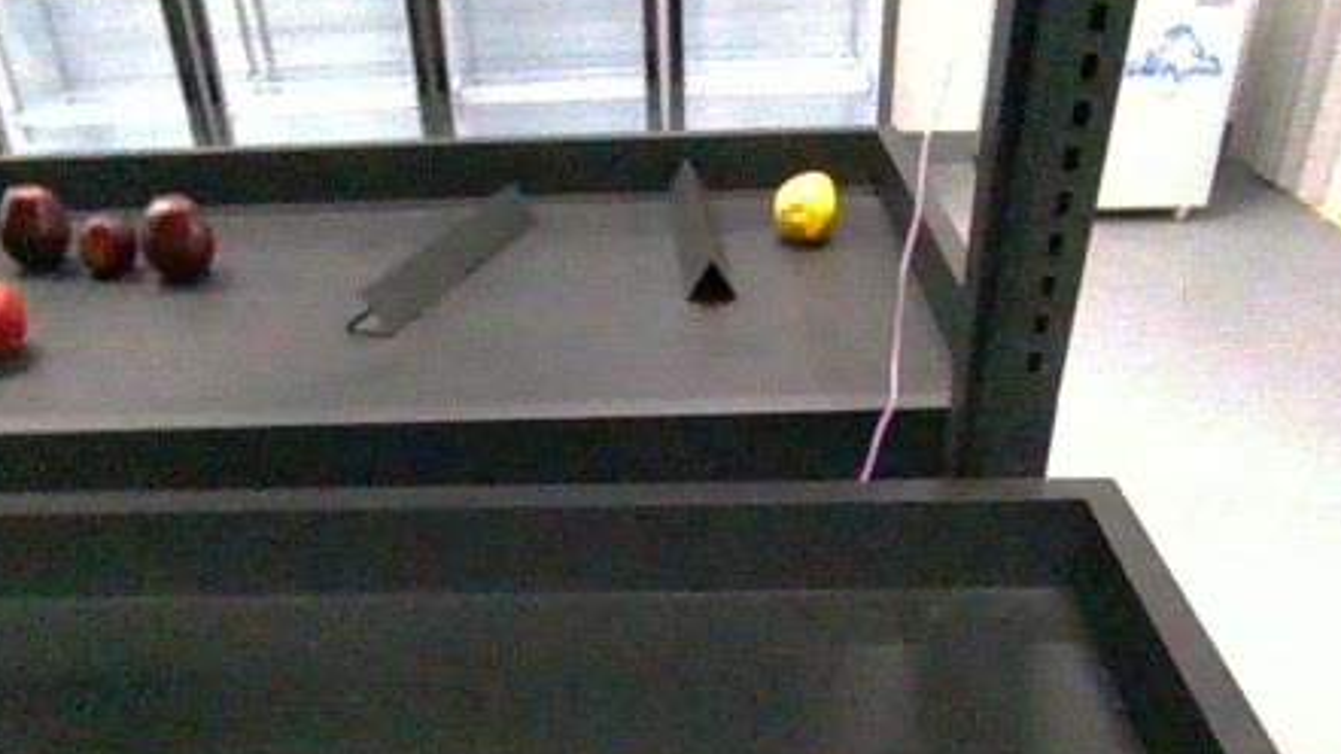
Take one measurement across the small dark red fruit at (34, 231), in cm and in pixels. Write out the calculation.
Physical span: about 9.0 cm
Endpoints: (34, 186), (34, 269)
Span in the image = 269 - 186 = 83 px
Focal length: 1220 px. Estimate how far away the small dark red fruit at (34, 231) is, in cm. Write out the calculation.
Distance = focal length * physical span / span in the image = 1220 * 9.0 / 83 = 132.3 cm
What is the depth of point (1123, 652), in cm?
70.9
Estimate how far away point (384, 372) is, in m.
1.090
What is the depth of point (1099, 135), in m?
0.674
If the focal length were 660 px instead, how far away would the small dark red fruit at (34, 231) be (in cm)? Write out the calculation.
Distance = focal length * physical span / span in the image = 660 * 9.0 / 83 = 71.6 cm
